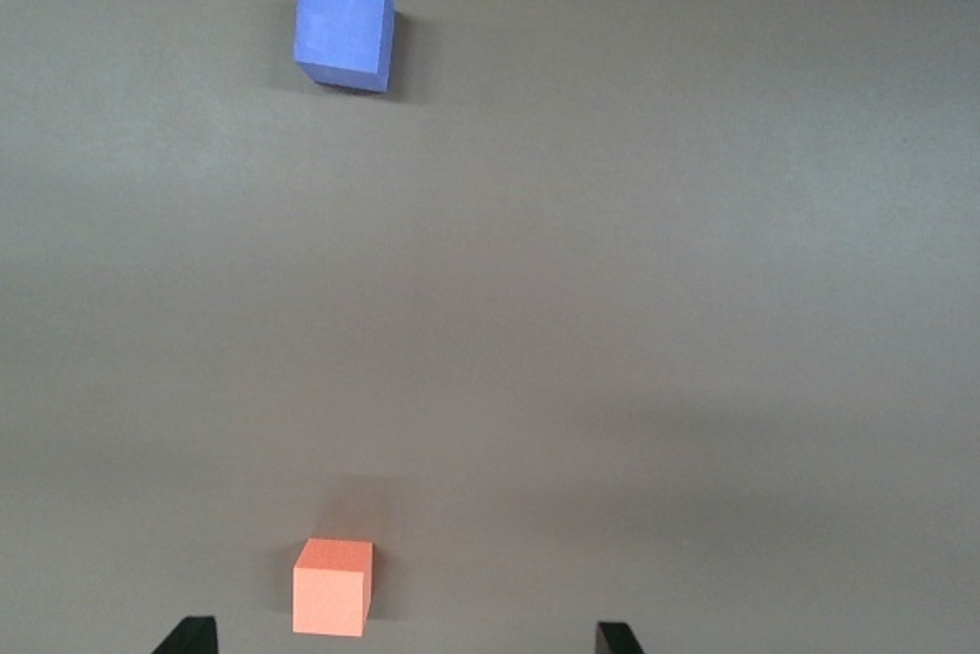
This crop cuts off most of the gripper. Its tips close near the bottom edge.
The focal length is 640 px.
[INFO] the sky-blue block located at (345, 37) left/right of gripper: left
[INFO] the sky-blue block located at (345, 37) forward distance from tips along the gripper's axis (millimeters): 310
